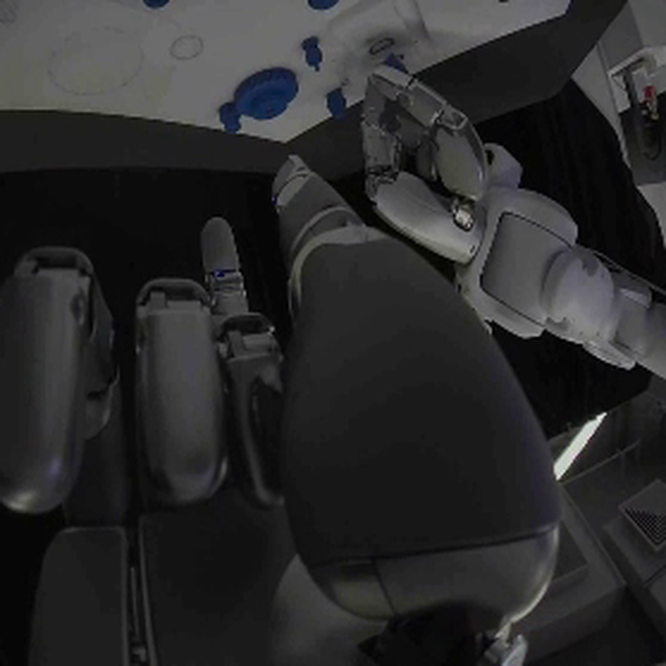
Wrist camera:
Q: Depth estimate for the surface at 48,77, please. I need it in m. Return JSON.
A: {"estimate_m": 0.122}
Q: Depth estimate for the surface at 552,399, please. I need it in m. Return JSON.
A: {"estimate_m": 1.168}
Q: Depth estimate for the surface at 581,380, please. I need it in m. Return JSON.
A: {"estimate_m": 1.122}
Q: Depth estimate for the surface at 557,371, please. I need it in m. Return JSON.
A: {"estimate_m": 1.145}
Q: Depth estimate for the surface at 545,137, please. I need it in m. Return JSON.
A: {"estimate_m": 1.224}
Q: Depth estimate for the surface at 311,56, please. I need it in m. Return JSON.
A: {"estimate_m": 0.215}
